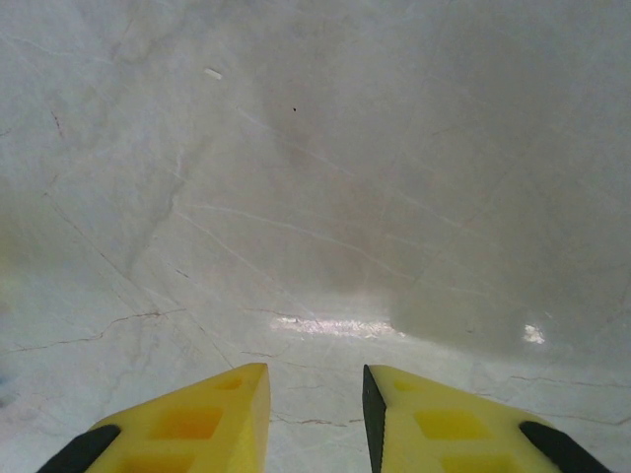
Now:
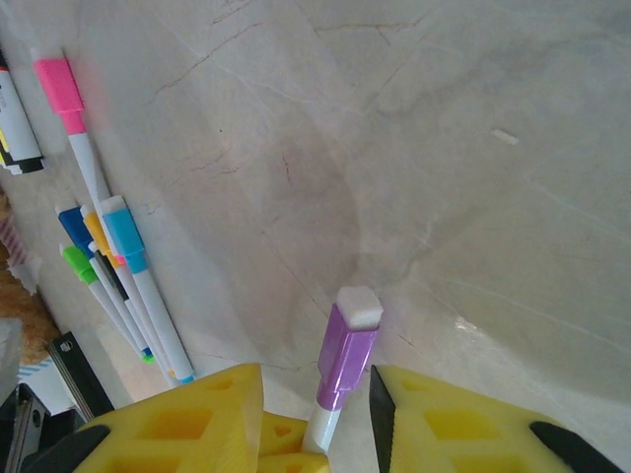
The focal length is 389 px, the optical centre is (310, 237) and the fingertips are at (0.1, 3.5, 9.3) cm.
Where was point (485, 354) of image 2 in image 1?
[239, 269]
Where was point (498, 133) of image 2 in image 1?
[208, 71]
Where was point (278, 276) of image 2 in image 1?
[67, 237]
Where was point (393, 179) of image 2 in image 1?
[145, 121]
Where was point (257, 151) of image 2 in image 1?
[27, 108]
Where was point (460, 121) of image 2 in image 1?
[182, 63]
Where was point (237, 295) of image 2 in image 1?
[31, 269]
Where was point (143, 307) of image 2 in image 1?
out of view
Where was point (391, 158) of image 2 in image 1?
[140, 101]
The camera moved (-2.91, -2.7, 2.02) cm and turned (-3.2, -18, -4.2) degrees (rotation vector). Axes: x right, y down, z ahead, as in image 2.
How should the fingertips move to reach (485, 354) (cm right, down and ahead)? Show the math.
Match in image 1: (239, 269)
Lens distortion: small
With the camera's turn undone = (239, 269) rotated by (3.2, 18, 4.2) degrees = (361, 246)
Disparity in x = 361 - 485 = -124 px
Pixels from centre = 361 - 310 = 51 px
Depth = (focal length * move right - pixels from centre * move ahead) / disparity = (389 * (-2.91) - 51 * 2.02) / (-124) = (-1131.99 - 103.02) / (-124) = -1235.01 / (-124) = 10.0 cm
Right of the camera = (x - centre x) * depth / focal length = (485 - 310) * 10.0 / 389 = 4.5 cm
Down from the camera = (y - centre y) * depth / focal length = (354 - 237) * 10.0 / 389 = 3.0 cm
Offset = (right, down, depth) - fingertips = (4.5, 3.0, 10.0) - (0.1, 3.5, 9.3) = (4.4, -0.5, 0.7) cm
If I closed now, would that point be between the fingertips? maybe
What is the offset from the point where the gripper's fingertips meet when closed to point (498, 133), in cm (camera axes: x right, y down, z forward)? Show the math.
Match in image 1: (208, 71)
Lens distortion: small
With the camera's turn undone = (208, 71) rotated by (3.2, 18, 4.2) degrees = (345, 47)
Disparity in x = 345 - 498 = -153 px
Pixels from centre = 345 - 310 = 35 px
Depth = (focal length * move right - pixels from centre * move ahead) / disparity = (389 * (-2.91) - 35 * 2.02) / (-153) = (-1131.99 - 70.7) / (-153) = -1202.69 / (-153) = 7.9 cm
Right of the camera = (x - centre x) * depth / focal length = (498 - 310) * 7.9 / 389 = 3.8 cm
Down from the camera = (y - centre y) * depth / focal length = (133 - 237) * 7.9 / 389 = -2.1 cm
Offset = (right, down, depth) - fingertips = (3.8, -2.1, 7.9) - (0.1, 3.5, 9.3) = (3.7, -5.6, -1.4) cm
If I closed now, would that point be between the fingertips? no
